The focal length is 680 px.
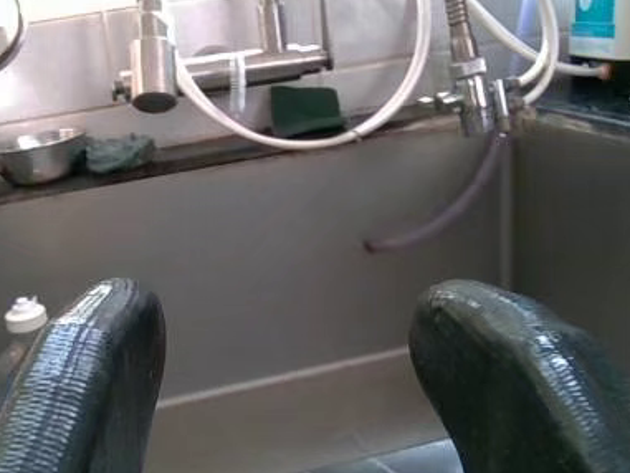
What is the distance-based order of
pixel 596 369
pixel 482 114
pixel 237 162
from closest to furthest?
pixel 596 369
pixel 482 114
pixel 237 162

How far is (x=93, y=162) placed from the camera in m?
0.536

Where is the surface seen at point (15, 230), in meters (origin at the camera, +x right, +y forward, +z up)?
(-0.247, 0.524, 0.005)

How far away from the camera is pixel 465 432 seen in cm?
9.0

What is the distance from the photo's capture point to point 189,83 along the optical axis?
0.526 meters

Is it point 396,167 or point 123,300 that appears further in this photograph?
point 396,167

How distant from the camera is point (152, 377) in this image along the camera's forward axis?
9.6 centimetres

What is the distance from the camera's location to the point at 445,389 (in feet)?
0.316

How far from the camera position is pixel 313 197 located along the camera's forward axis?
58.4 cm

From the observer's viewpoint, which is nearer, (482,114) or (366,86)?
(482,114)

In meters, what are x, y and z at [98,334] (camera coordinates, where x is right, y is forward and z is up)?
(-0.025, 0.074, -0.011)

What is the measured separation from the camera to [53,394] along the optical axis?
6.2 centimetres

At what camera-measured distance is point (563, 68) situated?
0.575 meters

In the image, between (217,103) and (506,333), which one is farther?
(217,103)

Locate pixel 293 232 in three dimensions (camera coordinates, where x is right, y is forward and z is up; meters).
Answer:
(-0.021, 0.588, 0.003)

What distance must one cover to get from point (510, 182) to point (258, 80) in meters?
0.243

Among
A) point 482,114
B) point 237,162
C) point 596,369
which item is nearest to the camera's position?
point 596,369

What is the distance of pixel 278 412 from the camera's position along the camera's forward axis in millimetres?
589

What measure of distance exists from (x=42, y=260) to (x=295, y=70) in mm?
268

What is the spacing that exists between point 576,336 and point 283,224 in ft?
1.676

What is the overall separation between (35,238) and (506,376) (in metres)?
0.521

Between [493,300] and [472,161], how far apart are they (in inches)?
21.25

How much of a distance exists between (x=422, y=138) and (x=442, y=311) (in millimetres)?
515
